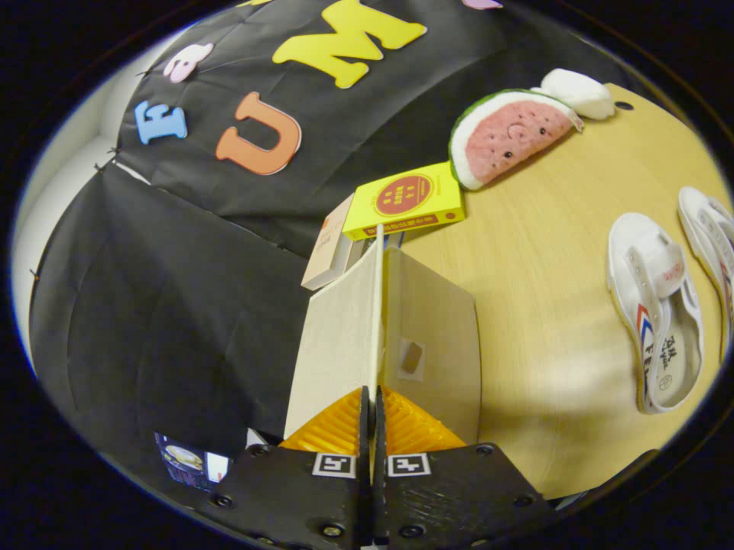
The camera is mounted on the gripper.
Query: Estimate the distance that separates the yellow box near <407, 201> and the table near <540, 275>. In inches, please.
Result: Approx. 12.6in.
Query: Need to know the nearer one: the watermelon plush near <506, 141> or the table near <540, 275>.
Result: The table.
Query: The spot at pixel <531, 381> is it farther from camera than the yellow box near <407, 201>? Answer yes or no.
Result: No.
Query: Guess how far the spot at pixel <499, 426> is from the lens. In inches, please.
Result: Approx. 8.0in.
Query: distance camera the spot at pixel <298, 108>
In inches, please.
Result: Approx. 21.7in.
Query: delta depth the spot at pixel <287, 283> vs the spot at pixel <310, 287> (inches)?
Result: Approx. 15.5in.
